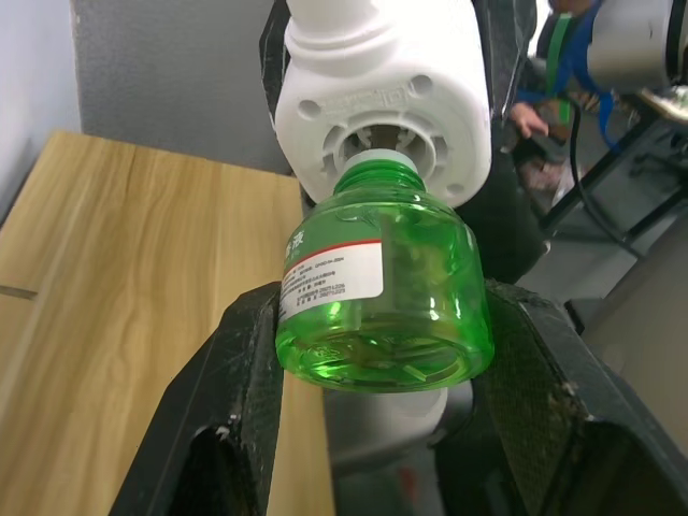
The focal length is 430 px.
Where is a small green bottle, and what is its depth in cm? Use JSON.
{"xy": [383, 306], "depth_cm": 7.1}
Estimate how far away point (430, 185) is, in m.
0.106
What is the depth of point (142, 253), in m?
0.410
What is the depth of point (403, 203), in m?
0.081
